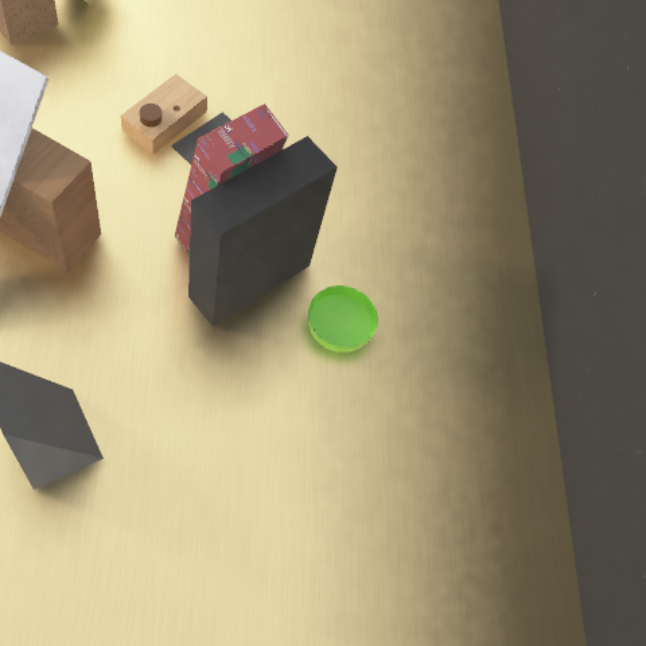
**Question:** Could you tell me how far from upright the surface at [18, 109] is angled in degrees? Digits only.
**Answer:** 43

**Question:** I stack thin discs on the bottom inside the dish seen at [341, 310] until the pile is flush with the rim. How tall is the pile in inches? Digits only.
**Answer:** 0.5

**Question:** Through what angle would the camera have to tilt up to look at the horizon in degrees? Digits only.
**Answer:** 61

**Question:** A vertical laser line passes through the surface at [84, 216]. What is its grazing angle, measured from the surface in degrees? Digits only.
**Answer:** 0

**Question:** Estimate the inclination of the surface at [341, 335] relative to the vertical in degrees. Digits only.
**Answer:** 90

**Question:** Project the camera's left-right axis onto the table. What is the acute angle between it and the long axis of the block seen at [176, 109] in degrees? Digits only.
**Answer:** 51

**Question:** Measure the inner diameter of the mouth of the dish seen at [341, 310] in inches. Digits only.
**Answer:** 2.4

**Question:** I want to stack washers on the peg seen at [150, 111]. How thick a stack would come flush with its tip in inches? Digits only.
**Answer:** 0.4

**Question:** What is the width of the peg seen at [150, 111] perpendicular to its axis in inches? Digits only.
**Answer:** 0.9

